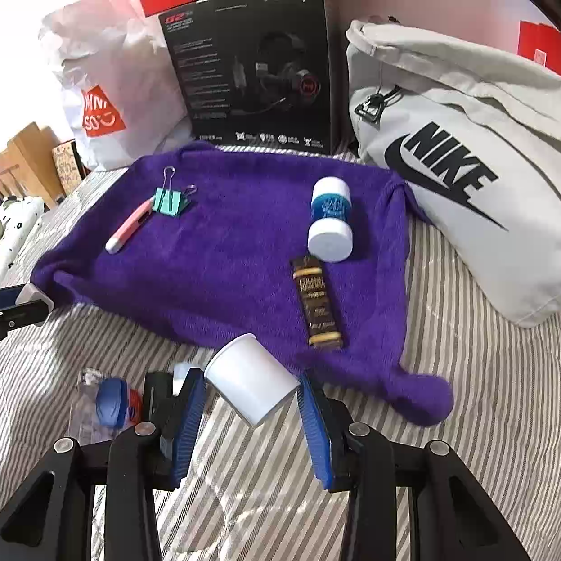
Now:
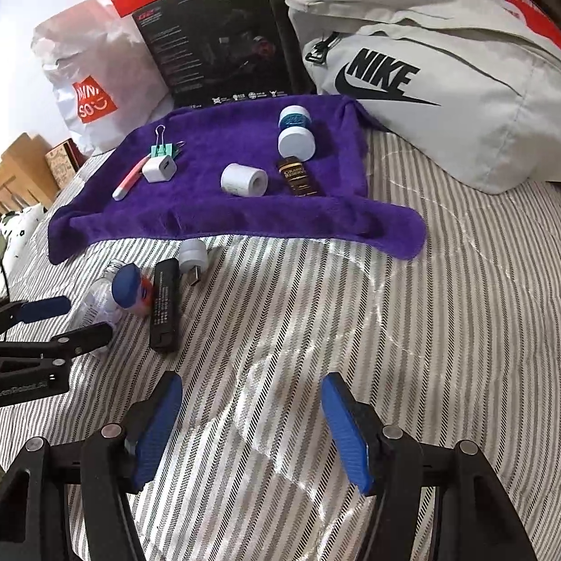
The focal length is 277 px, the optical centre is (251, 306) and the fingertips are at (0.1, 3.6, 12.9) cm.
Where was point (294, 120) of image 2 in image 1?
[332, 207]
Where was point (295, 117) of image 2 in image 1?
[334, 200]
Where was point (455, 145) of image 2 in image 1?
[508, 278]
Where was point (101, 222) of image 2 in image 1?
[89, 291]
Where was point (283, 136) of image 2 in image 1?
[316, 231]
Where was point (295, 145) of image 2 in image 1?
[329, 244]
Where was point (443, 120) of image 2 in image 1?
[505, 248]
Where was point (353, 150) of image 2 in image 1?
[397, 267]
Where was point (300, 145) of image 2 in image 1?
[334, 244]
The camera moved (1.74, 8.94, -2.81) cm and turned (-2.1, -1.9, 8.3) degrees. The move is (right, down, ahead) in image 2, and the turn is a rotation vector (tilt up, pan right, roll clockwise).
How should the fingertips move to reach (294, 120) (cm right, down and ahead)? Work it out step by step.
In image 1: (332, 207)
Lens distortion: too large to triangulate
Estimated depth ≈ 23.0 cm
Right of the camera ≈ 4.3 cm
Down from the camera ≈ -18.6 cm
Offset = (right, down, depth) - fingertips = (4.3, -18.6, 23.0) - (0.1, 3.6, 12.9) = (4.2, -22.2, 10.1) cm
Between the fingers? no
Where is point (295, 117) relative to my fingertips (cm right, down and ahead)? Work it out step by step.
In image 1: (334, 200)
Lens distortion: too large to triangulate
Estimated depth ≈ 23.4 cm
Right of the camera ≈ 4.5 cm
Down from the camera ≈ -19.5 cm
Offset = (right, down, depth) - fingertips = (4.5, -19.5, 23.4) - (0.1, 3.6, 12.9) = (4.4, -23.1, 10.5) cm
Between the fingers? no
